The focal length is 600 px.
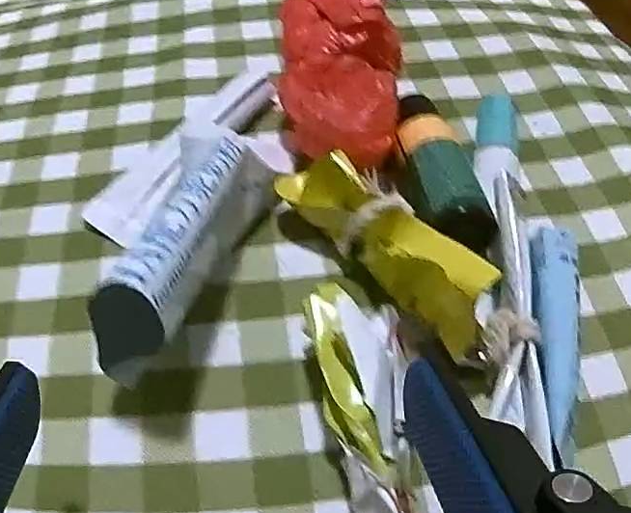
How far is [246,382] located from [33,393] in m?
0.07

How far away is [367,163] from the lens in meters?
0.19

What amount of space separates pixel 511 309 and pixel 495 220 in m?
0.03

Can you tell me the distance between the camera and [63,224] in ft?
0.64

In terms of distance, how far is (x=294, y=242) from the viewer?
7.60 inches

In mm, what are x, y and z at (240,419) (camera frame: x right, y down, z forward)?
(-19, 44, 153)

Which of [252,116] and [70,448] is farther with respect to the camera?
[252,116]

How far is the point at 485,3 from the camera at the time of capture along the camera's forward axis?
29.7 centimetres

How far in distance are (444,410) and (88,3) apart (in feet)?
0.98

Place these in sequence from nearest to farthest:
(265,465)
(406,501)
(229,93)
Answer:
(406,501) → (265,465) → (229,93)

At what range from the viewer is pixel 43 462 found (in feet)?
0.46

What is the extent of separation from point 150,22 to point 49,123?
0.283 ft

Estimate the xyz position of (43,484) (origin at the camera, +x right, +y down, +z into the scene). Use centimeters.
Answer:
(-6.8, 6.1, 13.5)

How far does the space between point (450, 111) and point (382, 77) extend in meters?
0.05

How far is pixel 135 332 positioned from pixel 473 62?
0.20 metres

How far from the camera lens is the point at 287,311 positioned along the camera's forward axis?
0.577ft

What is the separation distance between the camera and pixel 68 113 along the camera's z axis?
0.23m

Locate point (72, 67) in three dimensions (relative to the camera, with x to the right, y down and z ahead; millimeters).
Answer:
(-114, -90, 256)

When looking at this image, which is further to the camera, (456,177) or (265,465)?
(456,177)

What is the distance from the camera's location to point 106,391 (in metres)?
0.15

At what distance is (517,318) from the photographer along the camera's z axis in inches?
6.03

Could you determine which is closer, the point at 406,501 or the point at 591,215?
the point at 406,501

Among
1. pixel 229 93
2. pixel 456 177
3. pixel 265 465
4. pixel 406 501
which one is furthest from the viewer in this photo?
pixel 229 93
